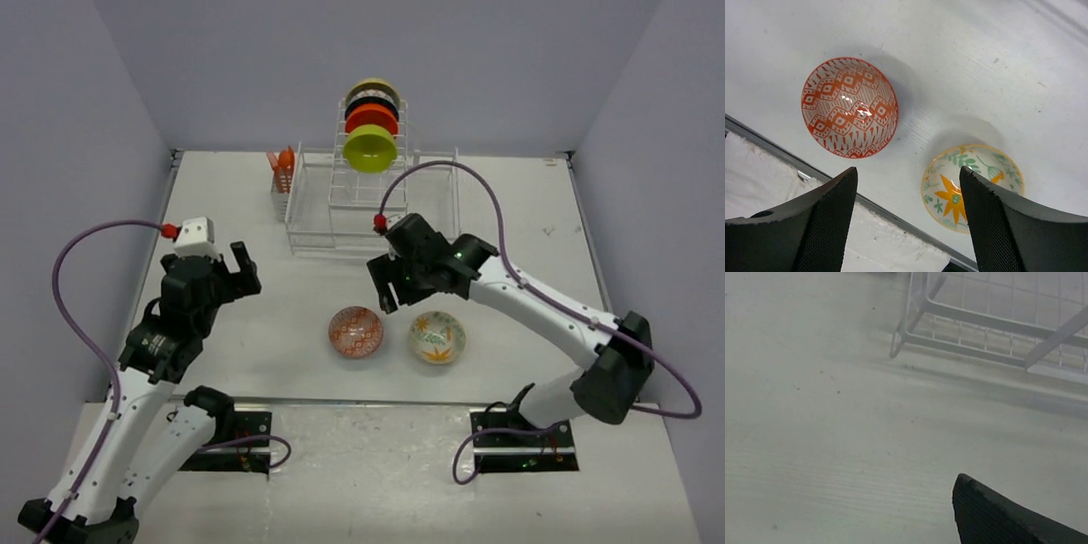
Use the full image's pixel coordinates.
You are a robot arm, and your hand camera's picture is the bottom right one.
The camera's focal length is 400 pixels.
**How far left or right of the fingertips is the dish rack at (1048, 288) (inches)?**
right by 9.5

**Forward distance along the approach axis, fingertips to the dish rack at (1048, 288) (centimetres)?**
35.1

